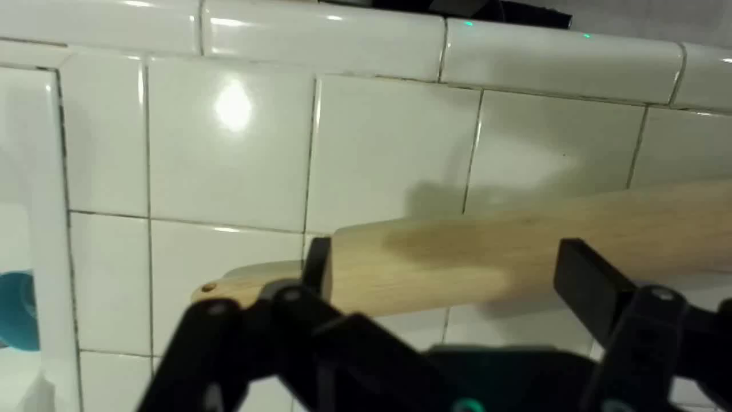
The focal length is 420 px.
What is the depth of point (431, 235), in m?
0.254
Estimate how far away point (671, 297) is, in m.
0.115
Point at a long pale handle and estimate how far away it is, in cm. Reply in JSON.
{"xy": [410, 265], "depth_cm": 24.9}
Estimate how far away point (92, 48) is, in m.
0.276
